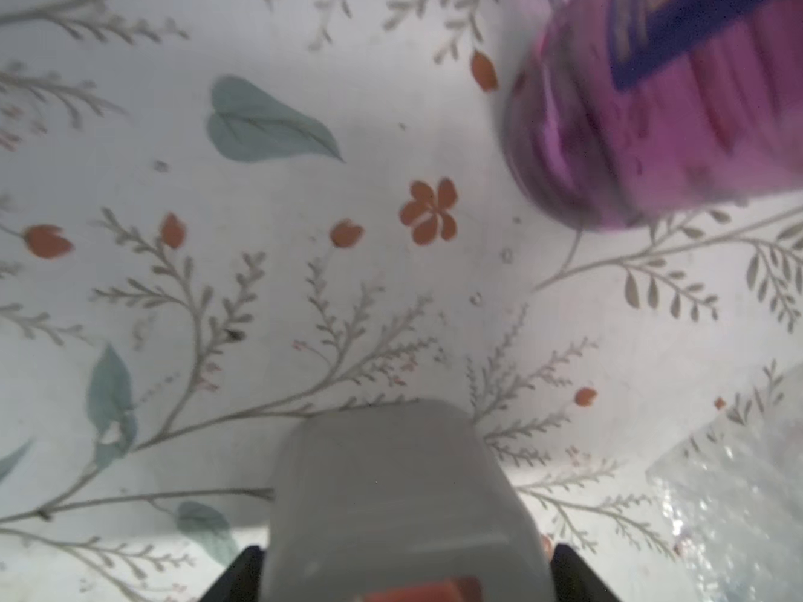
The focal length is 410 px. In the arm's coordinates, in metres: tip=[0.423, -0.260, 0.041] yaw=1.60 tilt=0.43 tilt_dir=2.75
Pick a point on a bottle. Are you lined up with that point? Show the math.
Bottle: pixel (701, 87)
Spot straight below the gripper: (391, 517)
Offset right in the picture: about 0.035 m
Offset up in the picture: about 0.085 m
Picture right, in the arm's axes = (cos(yaw), sin(yaw)) = (cos(1.60), sin(1.60)) = (-0.029, 1.000)
Picture up, in the arm's axes = (-sin(yaw), cos(yaw)) = (-1.000, -0.029)
Move = offset right * picture right + offset up * picture up = 0.035 * (-0.029, 1.000) + 0.085 * (-1.000, -0.029) = (-0.086, 0.033) m
Target = tip + move = (0.423, -0.260) + (-0.086, 0.033) = (0.337, -0.227) m
Length of the move = sqrt((-0.086)^2 + 0.033^2) = 0.092 m
Lined up (within 0.02 m)? 0.092 >= 0.02, so no
